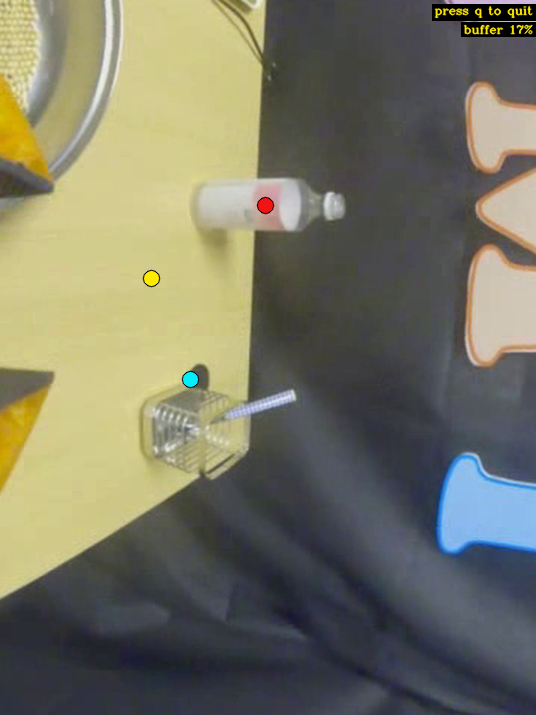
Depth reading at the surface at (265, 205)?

529mm.

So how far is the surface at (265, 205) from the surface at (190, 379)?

249mm.

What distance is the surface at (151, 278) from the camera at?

510mm.

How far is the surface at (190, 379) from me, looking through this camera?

617mm.

